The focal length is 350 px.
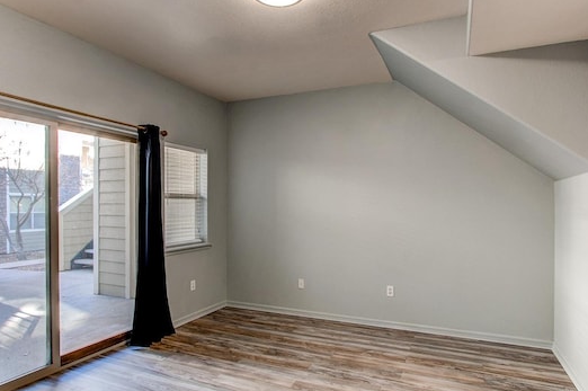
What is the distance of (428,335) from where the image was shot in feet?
11.4

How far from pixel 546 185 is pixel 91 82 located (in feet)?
13.5

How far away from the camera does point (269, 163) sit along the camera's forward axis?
14.3ft

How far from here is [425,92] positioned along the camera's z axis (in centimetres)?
332

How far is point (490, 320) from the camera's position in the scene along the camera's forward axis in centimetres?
330

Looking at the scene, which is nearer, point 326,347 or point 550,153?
point 550,153

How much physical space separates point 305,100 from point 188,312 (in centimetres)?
279

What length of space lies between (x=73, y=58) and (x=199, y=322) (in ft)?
9.23

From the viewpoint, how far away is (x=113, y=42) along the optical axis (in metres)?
2.94

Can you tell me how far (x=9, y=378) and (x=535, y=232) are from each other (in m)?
4.39

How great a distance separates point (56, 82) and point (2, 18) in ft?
1.56

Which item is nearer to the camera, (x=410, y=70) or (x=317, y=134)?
(x=410, y=70)

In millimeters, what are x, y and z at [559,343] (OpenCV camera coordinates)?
(2270, 1261, 2885)

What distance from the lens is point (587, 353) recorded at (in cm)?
226

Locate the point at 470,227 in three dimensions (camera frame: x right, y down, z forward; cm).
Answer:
(175, 31, 340)

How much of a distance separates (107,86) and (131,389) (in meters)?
2.46

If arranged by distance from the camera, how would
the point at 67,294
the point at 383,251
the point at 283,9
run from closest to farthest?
the point at 283,9
the point at 67,294
the point at 383,251

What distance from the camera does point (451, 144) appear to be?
3.47 meters

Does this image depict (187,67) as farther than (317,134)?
No

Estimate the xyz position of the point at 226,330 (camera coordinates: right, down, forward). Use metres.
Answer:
(-0.70, 1.41, 3.66)

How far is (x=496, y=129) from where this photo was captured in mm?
2818

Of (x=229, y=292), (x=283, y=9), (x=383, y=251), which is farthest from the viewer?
(x=229, y=292)

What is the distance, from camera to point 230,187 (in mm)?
4617
